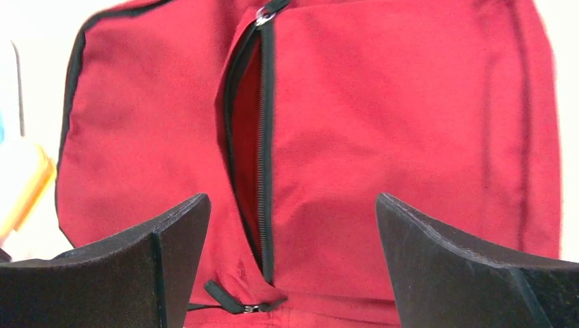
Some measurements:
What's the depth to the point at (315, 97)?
20.0 centimeters.
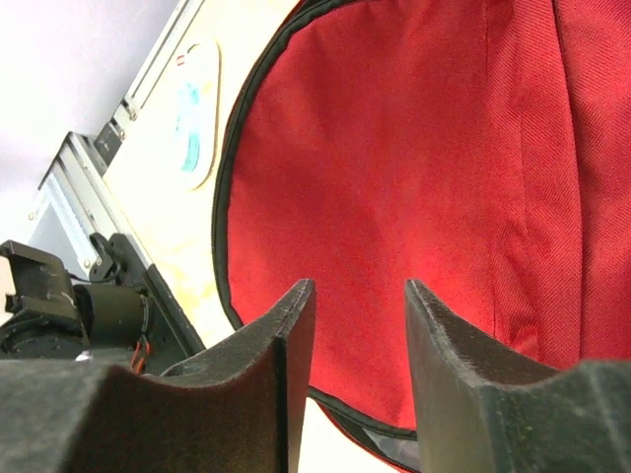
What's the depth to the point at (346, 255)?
27.0 centimeters.
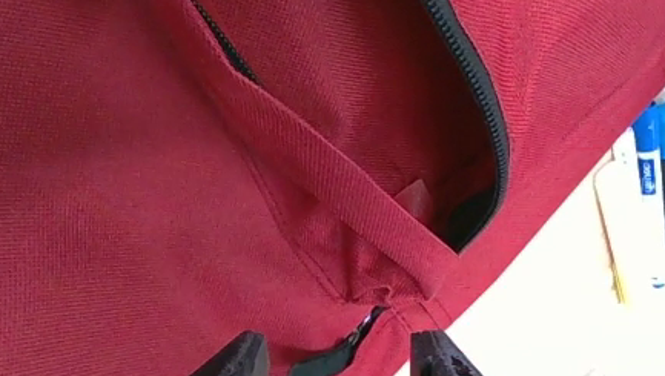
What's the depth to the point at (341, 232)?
21.3 centimeters.
